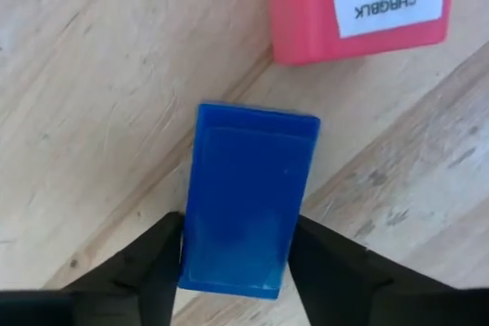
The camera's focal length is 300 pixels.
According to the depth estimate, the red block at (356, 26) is 7 centimeters from the camera.
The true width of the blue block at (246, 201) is 3 centimeters.
